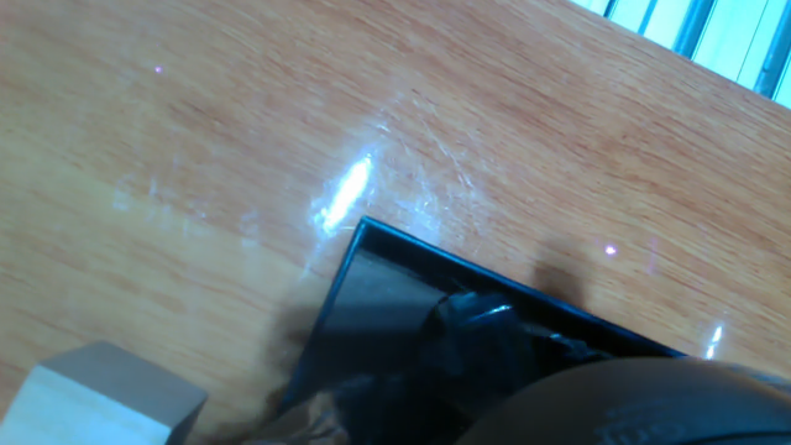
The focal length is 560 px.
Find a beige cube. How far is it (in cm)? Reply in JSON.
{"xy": [100, 397], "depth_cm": 18.5}
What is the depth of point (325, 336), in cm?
24.2
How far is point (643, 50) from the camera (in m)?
0.266
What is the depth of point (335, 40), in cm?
25.1
